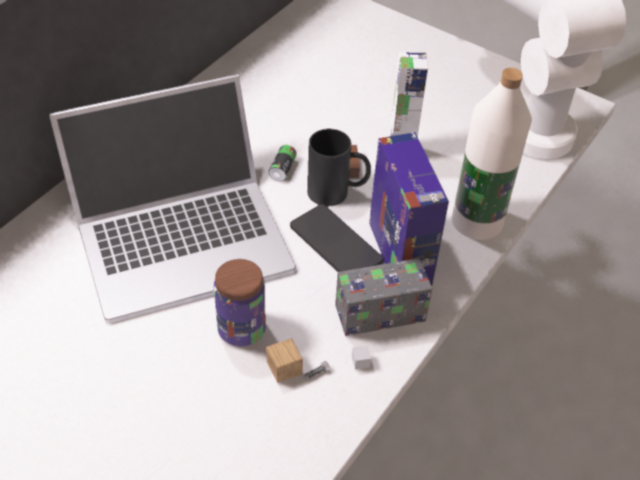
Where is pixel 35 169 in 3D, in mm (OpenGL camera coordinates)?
(-468, 116, -1508)

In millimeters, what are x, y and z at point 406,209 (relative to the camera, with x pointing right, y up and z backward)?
(124, 44, -1314)

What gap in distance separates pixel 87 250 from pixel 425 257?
53.6 cm

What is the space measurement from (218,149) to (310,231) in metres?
0.208

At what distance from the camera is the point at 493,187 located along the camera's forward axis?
143.0 cm

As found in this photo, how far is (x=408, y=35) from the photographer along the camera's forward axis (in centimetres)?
189.1

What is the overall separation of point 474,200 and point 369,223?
0.182 metres

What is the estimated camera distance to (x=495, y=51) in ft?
10.510

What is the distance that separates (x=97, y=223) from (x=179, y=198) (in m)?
0.141

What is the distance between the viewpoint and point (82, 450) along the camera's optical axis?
1.244 meters

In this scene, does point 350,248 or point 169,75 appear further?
point 169,75

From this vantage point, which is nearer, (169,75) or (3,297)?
(3,297)

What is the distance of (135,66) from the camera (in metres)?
1.606

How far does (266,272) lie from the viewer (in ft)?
4.742

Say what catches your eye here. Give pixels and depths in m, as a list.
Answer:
- phone (334,240): 1.500 m
- box (382,296): 1.333 m

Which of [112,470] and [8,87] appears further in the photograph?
[8,87]

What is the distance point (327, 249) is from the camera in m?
1.486

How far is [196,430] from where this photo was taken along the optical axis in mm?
1270
